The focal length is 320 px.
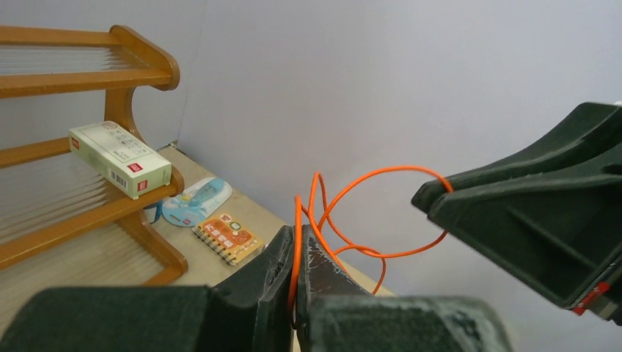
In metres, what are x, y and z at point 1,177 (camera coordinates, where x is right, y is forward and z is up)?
(-0.360, 0.358, 0.002)

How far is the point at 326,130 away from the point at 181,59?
32.4 centimetres

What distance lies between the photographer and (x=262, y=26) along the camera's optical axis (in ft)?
1.910

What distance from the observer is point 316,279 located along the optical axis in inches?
3.24

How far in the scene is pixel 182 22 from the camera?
0.574m

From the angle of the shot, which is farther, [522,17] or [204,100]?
[204,100]

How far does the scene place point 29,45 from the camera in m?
0.295

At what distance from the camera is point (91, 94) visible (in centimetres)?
46.1

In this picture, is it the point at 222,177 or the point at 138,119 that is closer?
the point at 138,119

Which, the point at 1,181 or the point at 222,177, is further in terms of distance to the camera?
the point at 222,177

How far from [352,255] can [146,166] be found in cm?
45.3

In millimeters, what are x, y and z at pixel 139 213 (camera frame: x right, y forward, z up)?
(-266, 474, -52)

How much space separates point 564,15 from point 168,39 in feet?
2.042

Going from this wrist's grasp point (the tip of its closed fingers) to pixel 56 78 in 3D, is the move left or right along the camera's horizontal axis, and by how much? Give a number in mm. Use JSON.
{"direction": "left", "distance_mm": 208}

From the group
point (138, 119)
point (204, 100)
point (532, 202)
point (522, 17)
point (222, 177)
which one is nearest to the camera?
point (532, 202)

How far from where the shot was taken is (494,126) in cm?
50.1

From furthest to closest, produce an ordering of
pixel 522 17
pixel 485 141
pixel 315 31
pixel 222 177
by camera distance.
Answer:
pixel 222 177, pixel 315 31, pixel 485 141, pixel 522 17

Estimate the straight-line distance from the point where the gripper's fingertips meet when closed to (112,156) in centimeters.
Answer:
31.3

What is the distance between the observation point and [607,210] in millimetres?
139

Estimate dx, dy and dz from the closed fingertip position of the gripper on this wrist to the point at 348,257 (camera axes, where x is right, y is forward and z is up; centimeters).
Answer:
(7.9, 53.2, -14.5)

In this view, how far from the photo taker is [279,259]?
97mm

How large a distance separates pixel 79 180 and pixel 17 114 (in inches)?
4.50

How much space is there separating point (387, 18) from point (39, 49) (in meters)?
0.451

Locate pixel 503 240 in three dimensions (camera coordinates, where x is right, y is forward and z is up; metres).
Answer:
(0.084, 0.139, -0.028)

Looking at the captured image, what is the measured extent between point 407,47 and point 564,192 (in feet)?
1.417

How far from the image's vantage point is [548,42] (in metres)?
0.439

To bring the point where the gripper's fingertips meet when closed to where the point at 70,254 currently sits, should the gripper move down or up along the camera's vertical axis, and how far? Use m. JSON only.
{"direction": "down", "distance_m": 0.081}
